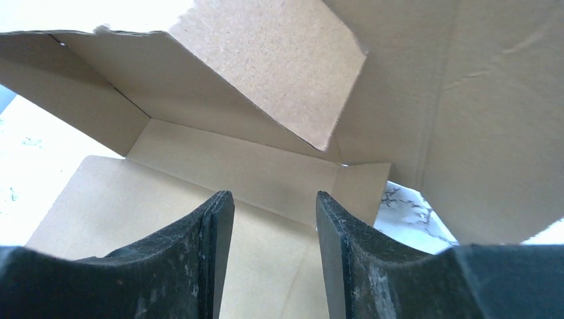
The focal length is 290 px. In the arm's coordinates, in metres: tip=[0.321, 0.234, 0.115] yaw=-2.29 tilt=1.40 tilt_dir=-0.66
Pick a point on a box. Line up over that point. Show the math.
Box: at (263, 99)
Where the gripper would land: (316, 243)
Error right in the image ≈ 0.022 m (measured parallel to the ground, though from here the point appears left of the landing spot)
Error up in the image ≈ 0.002 m
Image right, in the arm's axes = (cos(yaw), sin(yaw)) = (cos(-2.29), sin(-2.29)) = (-0.659, -0.752)
Image up, in the arm's axes = (-sin(yaw), cos(yaw)) = (0.752, -0.659)
Move = error right * image right + error up * image up = 0.022 * (-0.659, -0.752) + 0.002 * (0.752, -0.659) = (-0.013, -0.018) m
Goal = tip + move = (0.321, 0.234) + (-0.013, -0.018) = (0.308, 0.216) m
Distance to move = sqrt((-0.013)^2 + (-0.018)^2) = 0.022 m
Lined up before moving (within 0.02 m)? 0.022 >= 0.02, so no
